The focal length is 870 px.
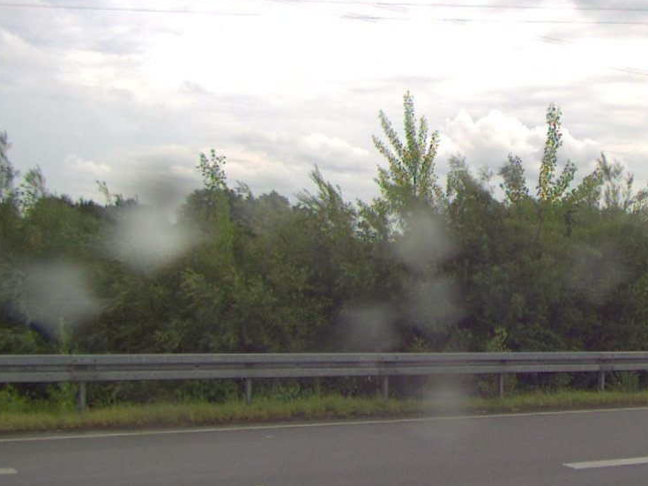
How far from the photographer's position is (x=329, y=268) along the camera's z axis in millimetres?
17967

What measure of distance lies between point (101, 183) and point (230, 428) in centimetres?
913

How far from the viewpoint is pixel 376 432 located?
954 cm

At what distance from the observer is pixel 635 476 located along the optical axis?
277 inches

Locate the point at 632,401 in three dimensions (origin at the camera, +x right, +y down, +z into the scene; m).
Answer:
(4.63, 2.28, 12.39)

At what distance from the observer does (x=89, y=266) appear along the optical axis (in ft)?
55.1

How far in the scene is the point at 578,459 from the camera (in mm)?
7809

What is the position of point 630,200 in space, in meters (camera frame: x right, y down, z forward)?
(7.50, -1.04, 20.52)

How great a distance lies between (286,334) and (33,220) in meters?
4.55

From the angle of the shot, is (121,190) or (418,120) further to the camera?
(418,120)

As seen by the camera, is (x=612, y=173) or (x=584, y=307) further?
(x=612, y=173)

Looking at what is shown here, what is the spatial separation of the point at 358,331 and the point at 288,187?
3366 millimetres

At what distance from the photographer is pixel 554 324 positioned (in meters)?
18.4

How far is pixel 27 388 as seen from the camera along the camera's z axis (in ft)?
50.3

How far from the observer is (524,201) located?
58.6 ft

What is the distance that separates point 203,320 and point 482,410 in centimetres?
595

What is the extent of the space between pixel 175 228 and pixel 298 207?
12.5 feet

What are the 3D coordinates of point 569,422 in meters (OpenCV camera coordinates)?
(3.01, 2.10, 10.21)

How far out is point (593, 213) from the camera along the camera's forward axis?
19027 mm

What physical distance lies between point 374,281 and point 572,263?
4.18m

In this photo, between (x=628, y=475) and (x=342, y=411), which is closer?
(x=628, y=475)

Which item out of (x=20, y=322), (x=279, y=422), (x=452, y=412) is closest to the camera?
(x=279, y=422)

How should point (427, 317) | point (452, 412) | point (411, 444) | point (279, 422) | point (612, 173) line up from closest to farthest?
point (411, 444) → point (279, 422) → point (452, 412) → point (427, 317) → point (612, 173)
